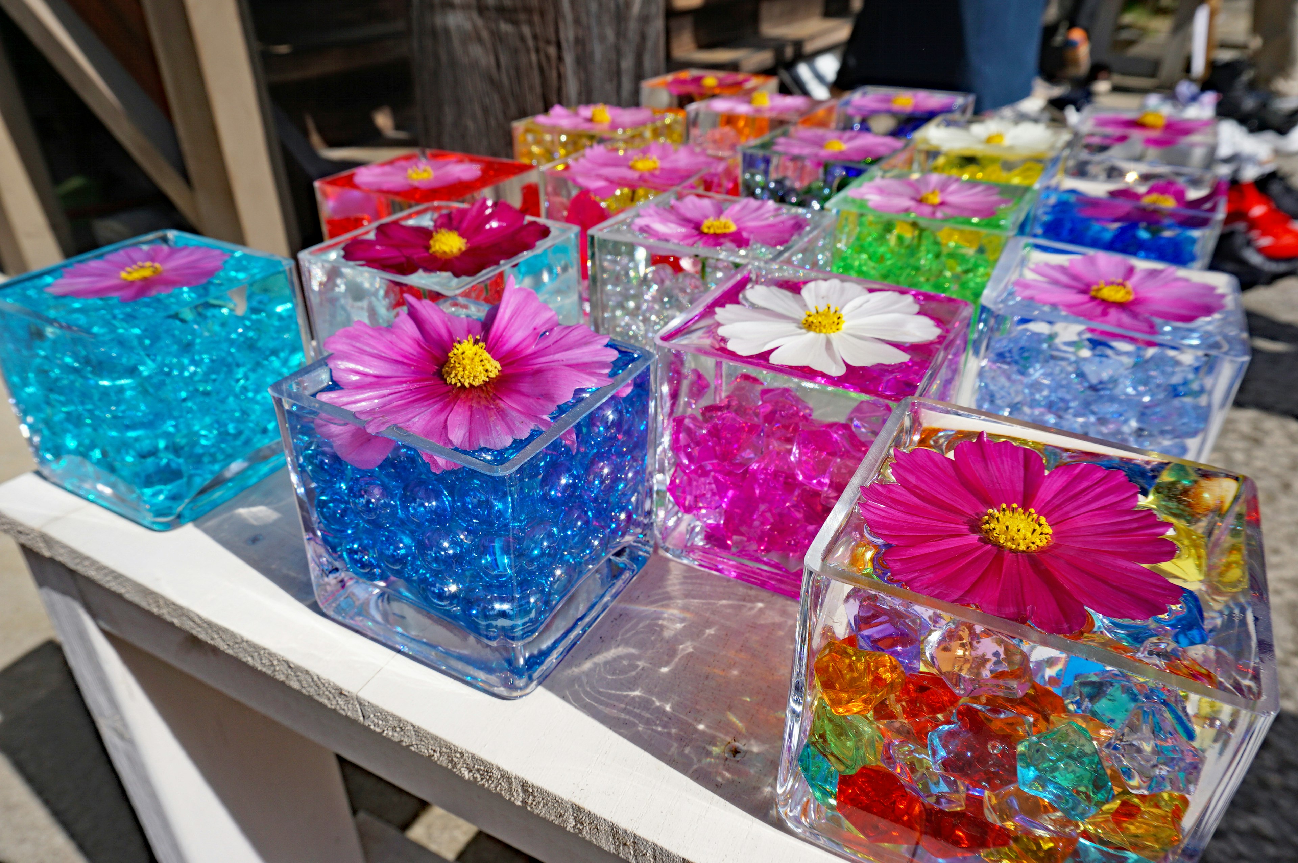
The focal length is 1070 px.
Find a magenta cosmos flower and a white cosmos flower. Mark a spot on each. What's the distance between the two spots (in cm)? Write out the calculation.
Magenta cosmos flower: at (1019, 535), depth ≈ 22.5 cm
White cosmos flower: at (823, 326), depth ≈ 29.1 cm
Difference across the image ≈ 5.9 cm
Depth difference = 29.1 − 22.5 = 6.6 cm
Straight-line distance = √(difference across the image² + depth difference²) = √(5.9² + 6.6²) = 8.9 cm
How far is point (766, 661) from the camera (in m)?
0.289
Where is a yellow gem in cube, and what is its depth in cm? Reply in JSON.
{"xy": [856, 677], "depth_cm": 22.7}
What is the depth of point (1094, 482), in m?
0.239
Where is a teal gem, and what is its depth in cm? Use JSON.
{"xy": [1064, 771], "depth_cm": 21.2}
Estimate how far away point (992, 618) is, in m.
0.207
